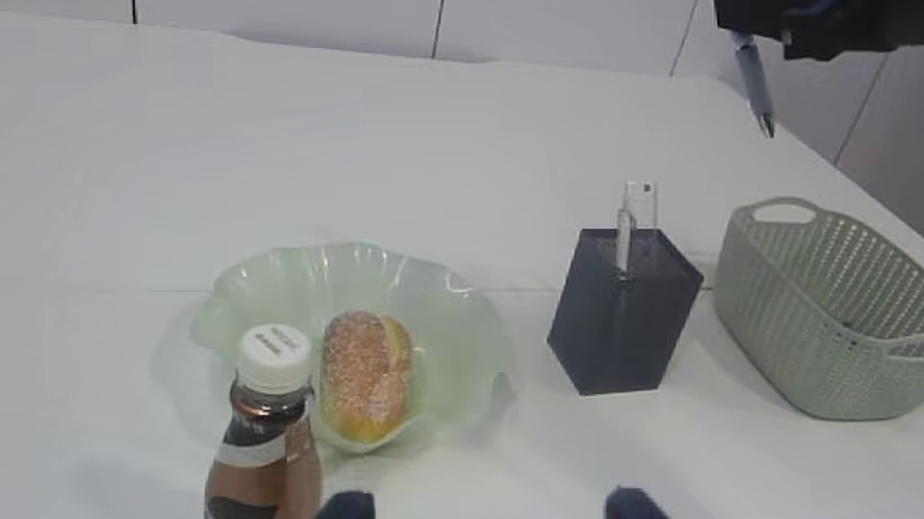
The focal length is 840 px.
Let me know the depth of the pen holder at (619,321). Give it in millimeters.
616 millimeters

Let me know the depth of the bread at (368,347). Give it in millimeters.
549 millimeters

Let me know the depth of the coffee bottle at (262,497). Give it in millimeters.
396 millimeters

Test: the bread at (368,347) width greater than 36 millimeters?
yes

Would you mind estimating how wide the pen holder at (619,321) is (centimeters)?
9.4 centimeters

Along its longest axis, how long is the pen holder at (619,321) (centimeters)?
13.4 centimeters

